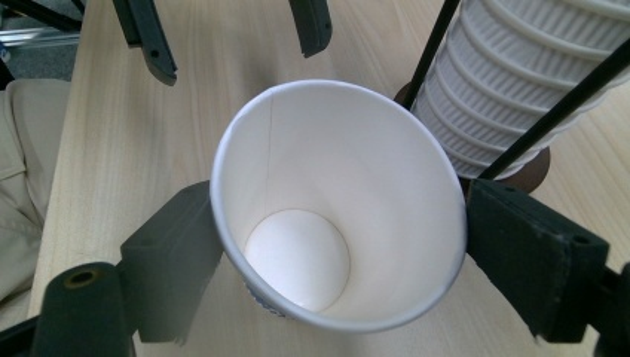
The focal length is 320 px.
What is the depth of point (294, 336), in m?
0.16
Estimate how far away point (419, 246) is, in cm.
9.9
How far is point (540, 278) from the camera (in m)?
0.07
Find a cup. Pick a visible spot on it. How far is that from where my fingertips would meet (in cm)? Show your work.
Where the fingertips would meet: at (339, 202), depth ≈ 11.2 cm
Cup: at (338, 200), depth ≈ 14.4 cm
Ahead = object depth - fingertip depth = 14.4 - 11.2 = 3.2 cm
Right of the fingertips ≈ 0.2 cm
Down from the fingertips ≈ 0.1 cm
Distance = √(ahead² + right² + down²) = √(3.2² + 0.2² + 0.1²) = 3.2 cm
